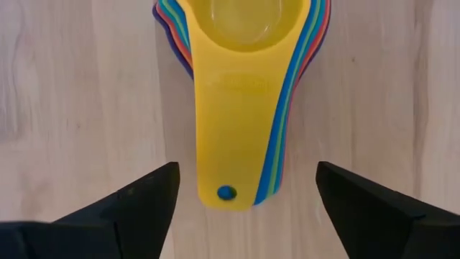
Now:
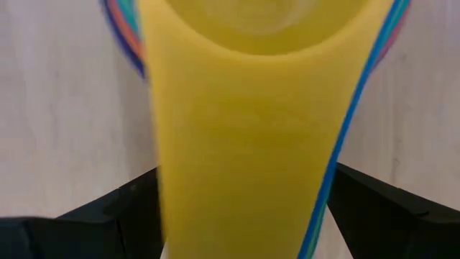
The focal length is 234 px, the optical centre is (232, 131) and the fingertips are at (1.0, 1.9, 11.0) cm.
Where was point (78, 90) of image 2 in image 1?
[133, 86]
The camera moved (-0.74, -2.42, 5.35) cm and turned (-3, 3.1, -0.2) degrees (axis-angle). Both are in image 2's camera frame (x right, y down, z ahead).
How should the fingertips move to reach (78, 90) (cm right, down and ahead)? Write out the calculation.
Match in image 1: (133, 86)
Lens distortion: small
Without the rotation = (133, 86) rotated by (3, -3.1, 0.2) degrees = (117, 71)
Parallax in x = 117 - 78 = 39 px
Pixels from centre = 117 - 232 = -115 px
Depth = (focal length * move right - pixels from centre * move ahead) / parallax = (234 * (-0.74) - (-115) * 5.35) / 39 = (-173.16 - (-615.25)) / 39 = 442.09 / 39 = 11.3 cm
Right of the camera = (x - centre x) * depth / focal length = (78 - 232) * 11.3 / 234 = -7.4 cm
Down from the camera = (y - centre y) * depth / focal length = (90 - 131) * 11.3 / 234 = -2.0 cm
Offset = (right, down, depth) - fingertips = (-7.4, -2.0, 11.3) - (1.0, 1.9, 11.0) = (-8.4, -3.9, 0.3) cm
Between the fingers? no
